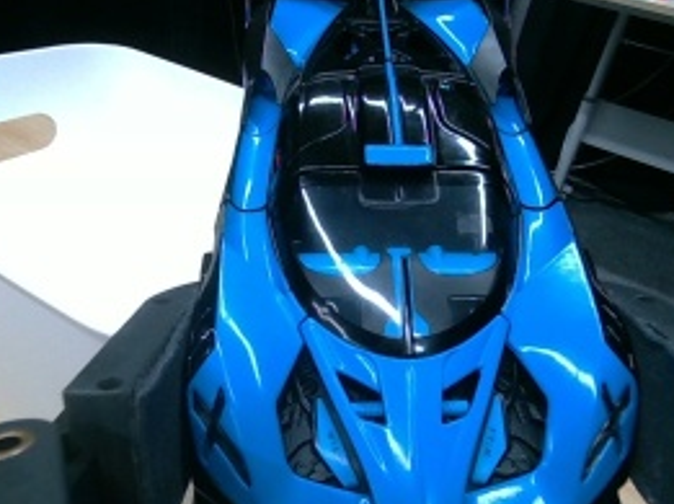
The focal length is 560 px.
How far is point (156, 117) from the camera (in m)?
0.366
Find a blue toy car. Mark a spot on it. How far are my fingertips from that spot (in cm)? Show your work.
Where the fingertips would meet: pixel (392, 308), depth ~ 11.2 cm
Blue toy car: pixel (411, 386), depth ~ 7.2 cm
Forward = object depth - fingertip depth = 7.2 - 11.2 = -4.0 cm
Right of the fingertips ~ -0.1 cm
Down from the fingertips ~ 0.8 cm
Distance = sqrt(forward**2 + right**2 + down**2) = sqrt((-4.0)**2 + (-0.1)**2 + 0.8**2) = 4.1 cm
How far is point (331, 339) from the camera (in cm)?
7.5
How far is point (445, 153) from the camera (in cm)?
8.3
